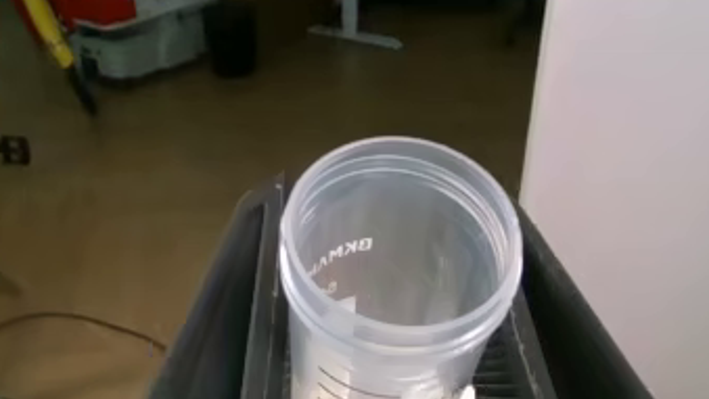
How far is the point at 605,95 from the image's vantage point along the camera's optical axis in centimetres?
87.9

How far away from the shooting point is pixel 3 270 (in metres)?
1.777

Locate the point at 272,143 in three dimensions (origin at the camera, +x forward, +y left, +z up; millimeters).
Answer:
(2374, 291, 197)

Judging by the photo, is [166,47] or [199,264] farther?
[166,47]

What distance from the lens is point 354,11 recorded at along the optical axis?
3.358m

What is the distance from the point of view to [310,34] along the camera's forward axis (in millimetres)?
3346

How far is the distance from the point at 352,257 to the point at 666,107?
2.876 feet

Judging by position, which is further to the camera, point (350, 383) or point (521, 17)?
point (521, 17)

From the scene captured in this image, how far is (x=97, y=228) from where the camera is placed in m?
1.942

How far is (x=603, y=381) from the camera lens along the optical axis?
0.277 feet

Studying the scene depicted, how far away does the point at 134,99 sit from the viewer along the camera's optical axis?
9.014ft

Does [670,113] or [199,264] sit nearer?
[670,113]

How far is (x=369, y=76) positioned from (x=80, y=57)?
4.212 feet

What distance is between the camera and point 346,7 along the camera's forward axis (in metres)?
3.343

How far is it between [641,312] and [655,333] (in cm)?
5.2

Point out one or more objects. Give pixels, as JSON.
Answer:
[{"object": "clear graduated test tube", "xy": [381, 337]}]

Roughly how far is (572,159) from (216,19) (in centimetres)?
235.1

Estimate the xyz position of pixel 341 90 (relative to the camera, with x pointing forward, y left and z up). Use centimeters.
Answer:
(273.3, 5.6, 43.3)
